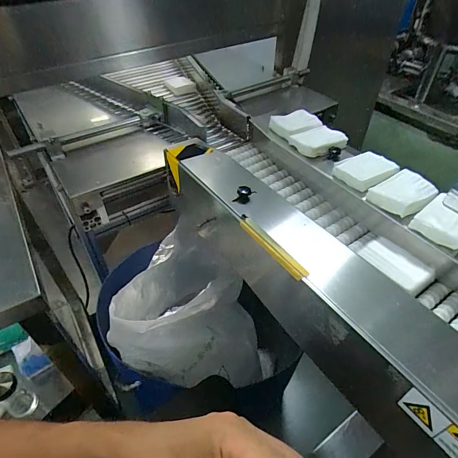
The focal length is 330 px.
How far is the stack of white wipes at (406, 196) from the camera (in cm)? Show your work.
Opposite edges: (365, 199), (438, 191)
Real size ≈ 12.4 cm
Size in the image = sqrt((438 - 365)^2 + (199 - 191)^2) = 73 px
Depth = focal length * real size / size in the image = 330 * 12.4 / 73 = 56.1 cm
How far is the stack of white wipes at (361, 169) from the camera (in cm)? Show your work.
Opposite edges: (331, 173), (399, 167)
Real size ≈ 12.6 cm
Size in the image = sqrt((399 - 331)^2 + (173 - 167)^2) = 68 px
Depth = focal length * real size / size in the image = 330 * 12.6 / 68 = 61.1 cm
